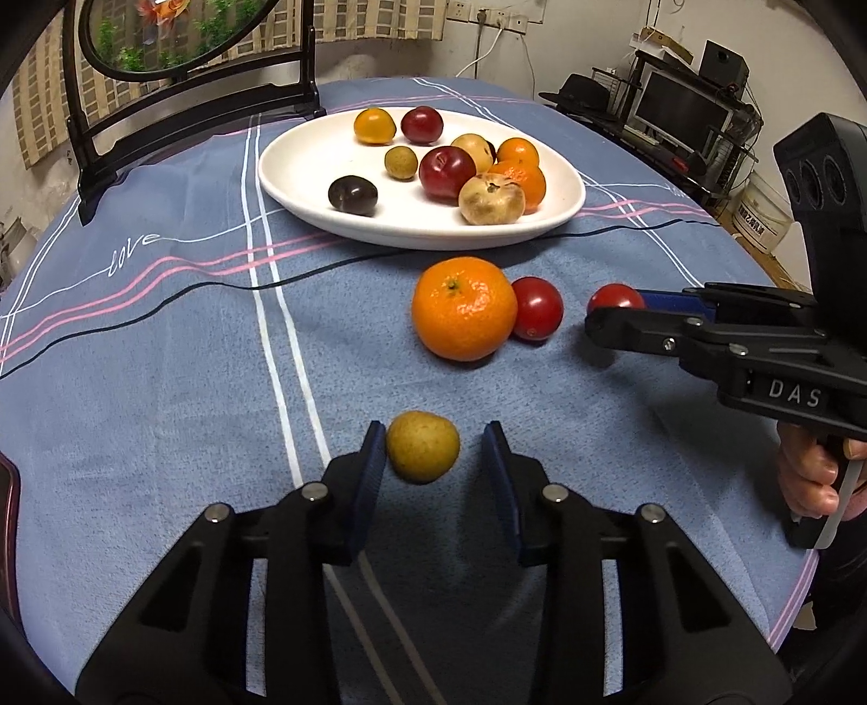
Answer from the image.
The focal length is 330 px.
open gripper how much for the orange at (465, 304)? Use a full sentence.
The real-world width of the orange at (465, 304) is close to 4.3 centimetres.
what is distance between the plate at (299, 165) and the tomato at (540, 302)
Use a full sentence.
The distance from the plate at (299, 165) to the tomato at (540, 302) is 21.9 centimetres.
